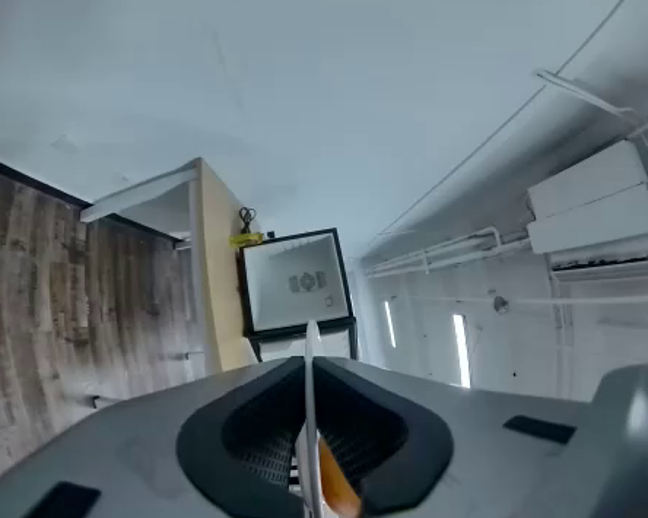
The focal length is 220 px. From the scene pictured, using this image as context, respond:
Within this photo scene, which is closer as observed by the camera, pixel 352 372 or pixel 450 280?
pixel 352 372

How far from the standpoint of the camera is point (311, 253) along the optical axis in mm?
1137

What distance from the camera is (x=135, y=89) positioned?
0.330 m

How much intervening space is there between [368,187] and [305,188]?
40.2cm

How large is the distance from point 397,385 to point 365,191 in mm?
1394

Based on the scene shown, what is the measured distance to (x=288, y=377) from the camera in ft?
0.295

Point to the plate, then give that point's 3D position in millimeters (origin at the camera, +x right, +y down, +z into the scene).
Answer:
[310, 403], at (-6, 71, 98)

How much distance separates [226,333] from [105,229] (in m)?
0.933

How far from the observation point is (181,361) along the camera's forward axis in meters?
1.332

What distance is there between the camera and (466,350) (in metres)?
2.362

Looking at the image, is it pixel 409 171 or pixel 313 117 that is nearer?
pixel 313 117

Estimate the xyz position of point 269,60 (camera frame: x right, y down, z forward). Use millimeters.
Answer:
(-118, -465, 394)

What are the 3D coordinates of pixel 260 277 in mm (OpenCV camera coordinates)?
(-315, 97, 1066)

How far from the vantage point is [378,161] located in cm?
100.3

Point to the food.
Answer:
[334, 480]

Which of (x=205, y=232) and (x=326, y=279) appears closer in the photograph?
(x=205, y=232)

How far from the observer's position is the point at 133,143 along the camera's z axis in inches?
19.43

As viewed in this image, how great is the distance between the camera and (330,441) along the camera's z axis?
0.088 m

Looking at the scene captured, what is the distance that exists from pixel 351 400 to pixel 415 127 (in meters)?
0.965
